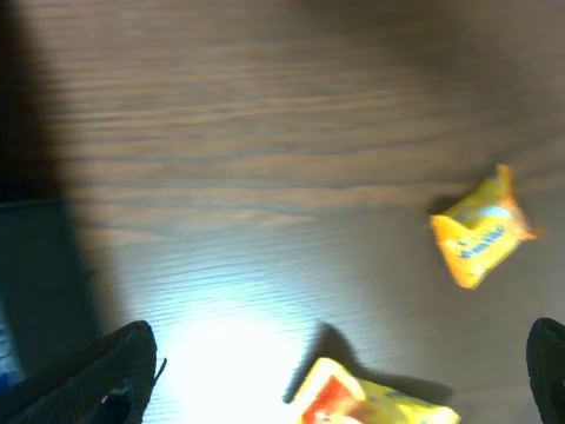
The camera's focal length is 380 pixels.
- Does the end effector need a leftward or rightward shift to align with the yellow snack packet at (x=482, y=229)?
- Confirmed: right.
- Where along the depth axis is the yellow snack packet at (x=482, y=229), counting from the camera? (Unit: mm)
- About 269 millimetres from the camera.
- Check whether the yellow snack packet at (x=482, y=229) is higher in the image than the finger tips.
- Yes.
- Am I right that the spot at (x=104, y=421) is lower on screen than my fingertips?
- Yes.
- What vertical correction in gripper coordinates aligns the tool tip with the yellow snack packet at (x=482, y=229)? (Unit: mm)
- It's 52 millimetres down in the gripper's frame.
